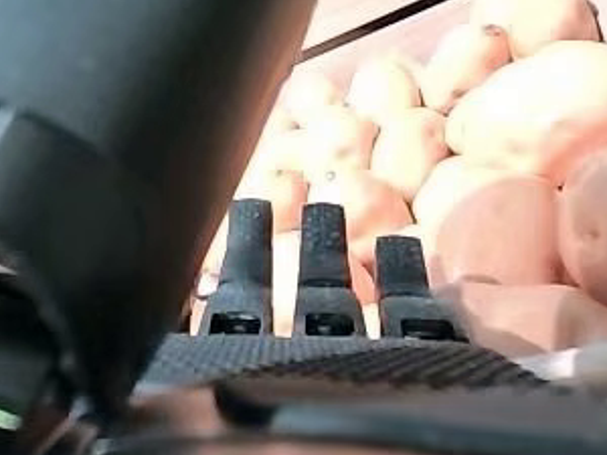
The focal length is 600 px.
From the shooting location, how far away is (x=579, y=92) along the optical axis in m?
0.276

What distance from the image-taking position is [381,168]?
15.61 inches

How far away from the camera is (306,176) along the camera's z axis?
0.416m

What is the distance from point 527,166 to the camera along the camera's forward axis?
0.949 feet

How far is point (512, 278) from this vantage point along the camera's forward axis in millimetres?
228
